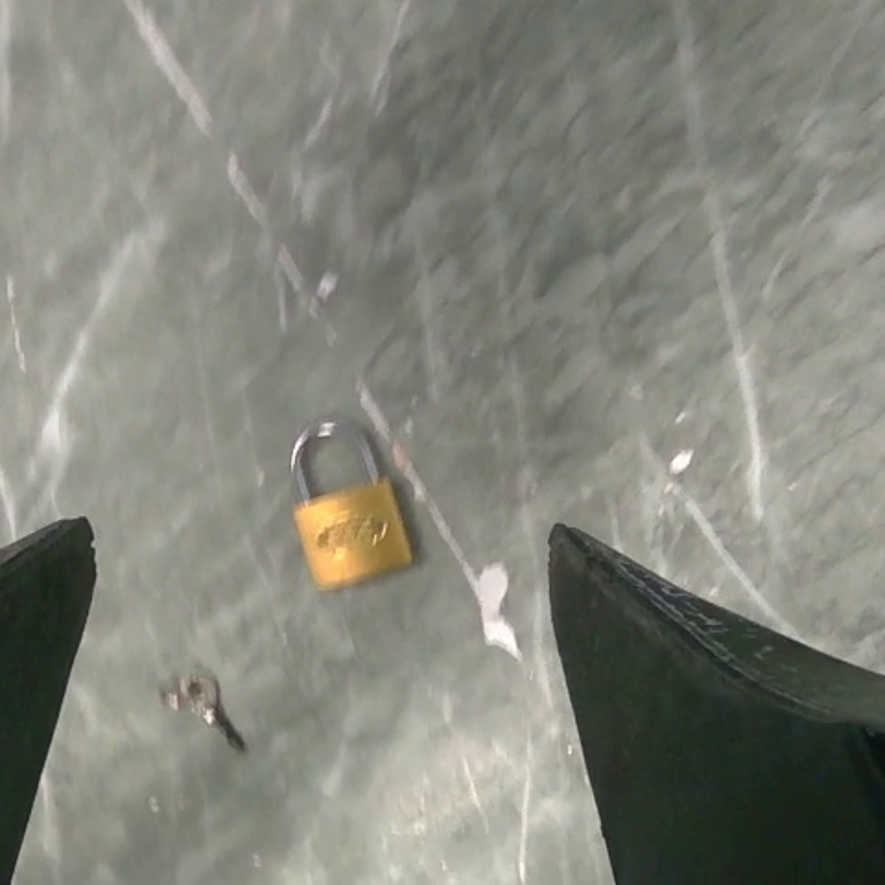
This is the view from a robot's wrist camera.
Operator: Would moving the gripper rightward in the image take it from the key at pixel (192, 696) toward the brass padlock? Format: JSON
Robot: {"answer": "yes"}
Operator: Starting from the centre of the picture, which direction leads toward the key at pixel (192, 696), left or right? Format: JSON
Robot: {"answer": "left"}
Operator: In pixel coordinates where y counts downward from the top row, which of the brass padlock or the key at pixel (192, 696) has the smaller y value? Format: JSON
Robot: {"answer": "the brass padlock"}
